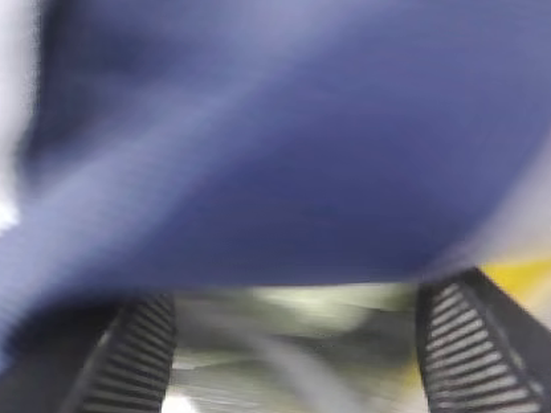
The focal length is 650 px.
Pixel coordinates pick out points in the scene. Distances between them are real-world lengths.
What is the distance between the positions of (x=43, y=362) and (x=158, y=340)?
0.03 meters

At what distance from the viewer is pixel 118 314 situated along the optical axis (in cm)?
9.5

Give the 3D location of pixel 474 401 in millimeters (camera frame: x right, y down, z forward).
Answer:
(28, 27, 92)

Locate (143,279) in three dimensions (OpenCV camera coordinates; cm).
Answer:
(-2.0, 1.1, 10.0)

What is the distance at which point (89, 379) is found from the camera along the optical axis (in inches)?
3.17

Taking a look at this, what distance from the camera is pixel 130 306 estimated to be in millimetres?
98

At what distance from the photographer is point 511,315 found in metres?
0.09

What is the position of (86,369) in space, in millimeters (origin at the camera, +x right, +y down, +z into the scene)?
(-23, 20, 82)

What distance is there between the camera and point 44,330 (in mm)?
92

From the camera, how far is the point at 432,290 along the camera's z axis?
11.0cm

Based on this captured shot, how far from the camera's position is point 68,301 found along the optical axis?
3.70 inches

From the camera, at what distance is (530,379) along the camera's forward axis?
77 mm

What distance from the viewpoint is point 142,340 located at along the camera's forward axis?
0.337 feet
